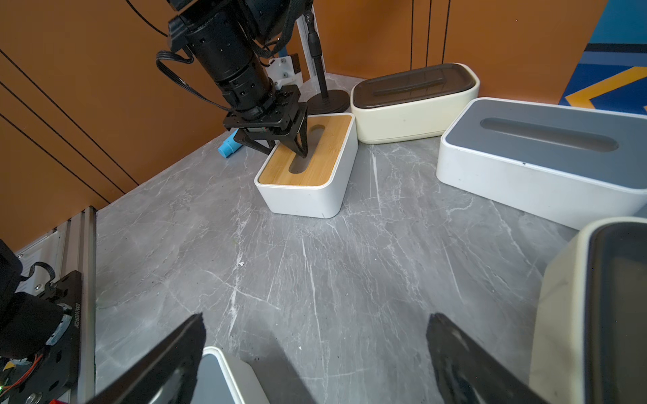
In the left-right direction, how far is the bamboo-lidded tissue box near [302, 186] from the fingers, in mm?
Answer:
Approximately 23 mm left.
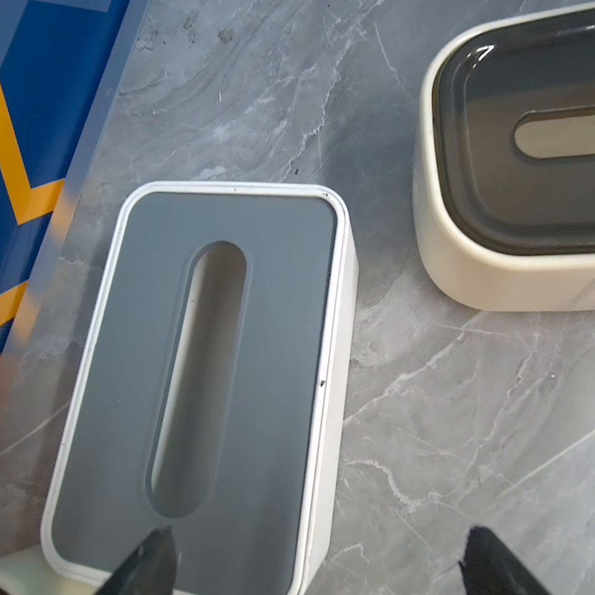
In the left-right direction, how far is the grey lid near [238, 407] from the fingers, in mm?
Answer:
Approximately 38 mm left.
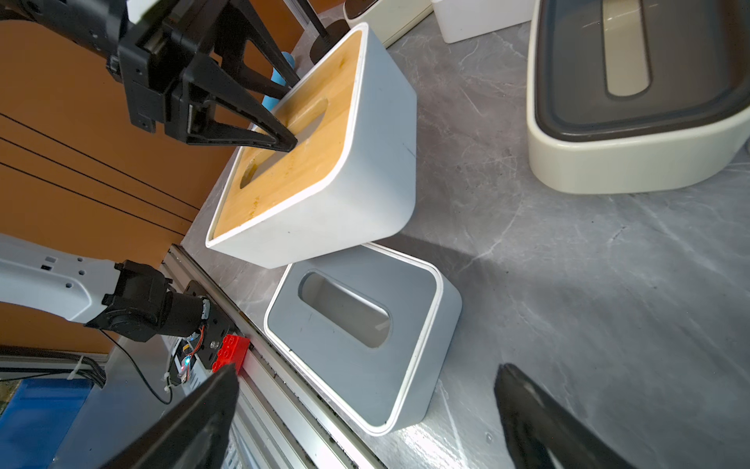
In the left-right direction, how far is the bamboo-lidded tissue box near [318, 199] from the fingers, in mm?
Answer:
Approximately 26 mm left.
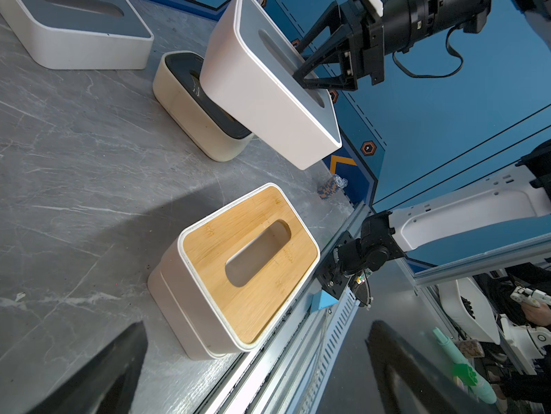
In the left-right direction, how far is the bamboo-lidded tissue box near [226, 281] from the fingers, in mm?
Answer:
Approximately 32 mm left.
